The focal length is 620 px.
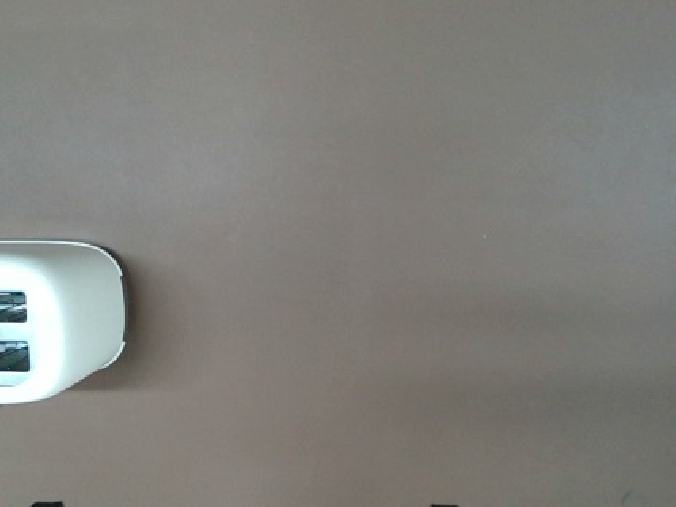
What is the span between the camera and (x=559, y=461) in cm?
65.1

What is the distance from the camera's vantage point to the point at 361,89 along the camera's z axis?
0.629 metres

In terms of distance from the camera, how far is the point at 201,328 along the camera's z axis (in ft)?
2.098

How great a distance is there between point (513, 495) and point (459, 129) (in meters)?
0.387

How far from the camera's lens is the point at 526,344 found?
2.113 feet

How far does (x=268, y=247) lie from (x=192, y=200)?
0.093 m

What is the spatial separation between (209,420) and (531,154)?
0.430m

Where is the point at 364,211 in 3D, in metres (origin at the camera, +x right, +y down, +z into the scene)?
(0.026, -0.041, 0.635)

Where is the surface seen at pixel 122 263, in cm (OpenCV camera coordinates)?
(-22.8, 1.1, 63.5)

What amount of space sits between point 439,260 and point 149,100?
337mm

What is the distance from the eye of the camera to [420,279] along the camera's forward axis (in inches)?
25.17

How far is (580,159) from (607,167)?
28 millimetres

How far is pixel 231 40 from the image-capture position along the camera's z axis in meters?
0.625

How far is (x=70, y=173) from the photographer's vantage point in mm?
629

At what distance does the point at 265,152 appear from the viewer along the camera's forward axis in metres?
0.631

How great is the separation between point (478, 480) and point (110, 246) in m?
0.465

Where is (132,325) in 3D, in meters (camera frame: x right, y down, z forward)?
(-0.221, 0.077, 0.638)

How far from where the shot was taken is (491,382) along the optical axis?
645 millimetres
